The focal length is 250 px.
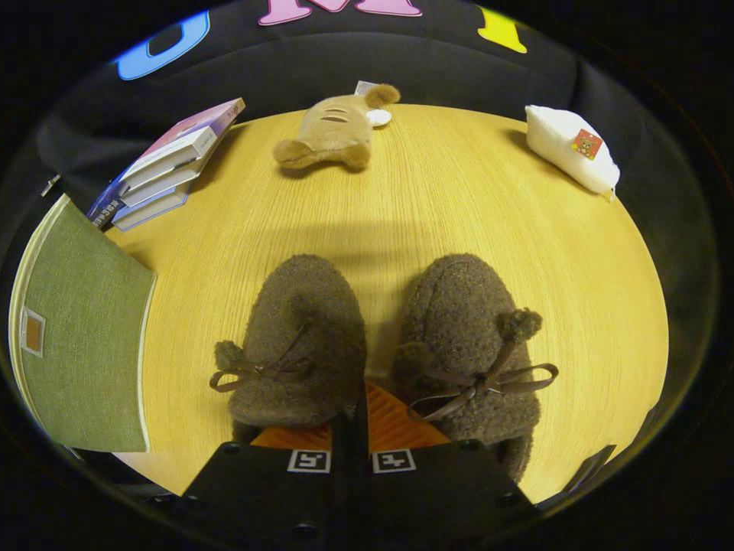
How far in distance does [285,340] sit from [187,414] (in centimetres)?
17.1

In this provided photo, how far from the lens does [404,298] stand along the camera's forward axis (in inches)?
8.04

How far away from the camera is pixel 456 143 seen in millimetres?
323

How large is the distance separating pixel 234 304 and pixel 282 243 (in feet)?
0.279

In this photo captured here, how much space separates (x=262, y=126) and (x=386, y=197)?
0.389 metres

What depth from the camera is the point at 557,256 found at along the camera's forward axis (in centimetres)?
21.2

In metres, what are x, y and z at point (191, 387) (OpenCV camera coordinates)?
(-0.165, 0.121, 0.171)

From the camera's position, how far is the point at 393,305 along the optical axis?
202 millimetres

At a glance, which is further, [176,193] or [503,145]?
[503,145]

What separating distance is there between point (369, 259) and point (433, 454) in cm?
18.7

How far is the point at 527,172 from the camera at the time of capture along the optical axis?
285 millimetres

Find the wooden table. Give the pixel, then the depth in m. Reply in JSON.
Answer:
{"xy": [439, 207], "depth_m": 0.254}

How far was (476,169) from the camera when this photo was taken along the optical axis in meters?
0.287

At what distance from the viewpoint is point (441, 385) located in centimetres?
11.1

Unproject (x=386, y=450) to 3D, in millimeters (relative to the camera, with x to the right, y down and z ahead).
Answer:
(8, 74, 71)

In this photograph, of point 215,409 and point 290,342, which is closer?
point 290,342

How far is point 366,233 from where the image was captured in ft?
0.790

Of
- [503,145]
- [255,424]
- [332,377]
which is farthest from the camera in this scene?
[503,145]

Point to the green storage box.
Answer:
(87, 337)
